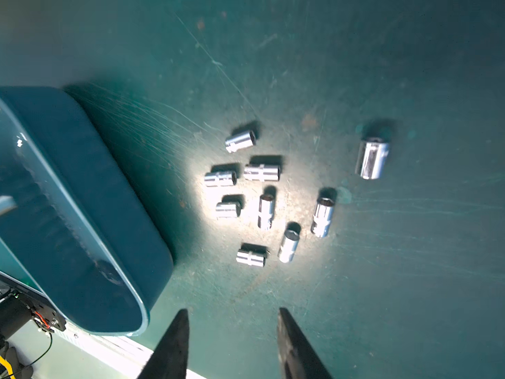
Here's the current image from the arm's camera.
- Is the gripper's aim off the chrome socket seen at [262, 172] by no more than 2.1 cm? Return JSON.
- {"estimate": false}
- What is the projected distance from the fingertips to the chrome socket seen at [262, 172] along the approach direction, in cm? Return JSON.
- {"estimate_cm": 9.7}
